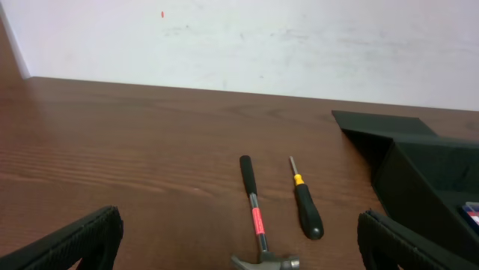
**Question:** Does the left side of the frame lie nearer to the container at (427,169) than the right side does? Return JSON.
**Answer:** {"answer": "no"}

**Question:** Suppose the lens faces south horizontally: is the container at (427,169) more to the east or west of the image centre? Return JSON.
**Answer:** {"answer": "west"}

